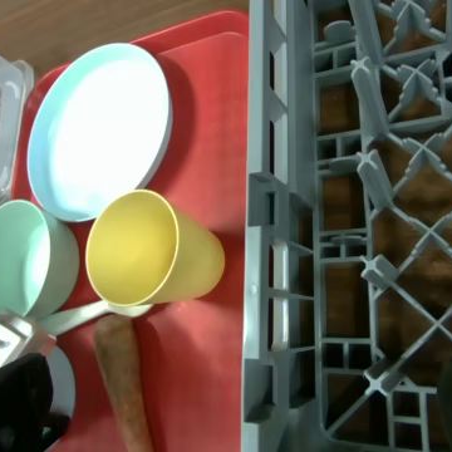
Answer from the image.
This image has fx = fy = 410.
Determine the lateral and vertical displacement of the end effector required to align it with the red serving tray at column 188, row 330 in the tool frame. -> Left: 4.6 centimetres and down: 14.0 centimetres
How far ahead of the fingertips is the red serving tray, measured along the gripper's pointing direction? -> 18.8 centimetres
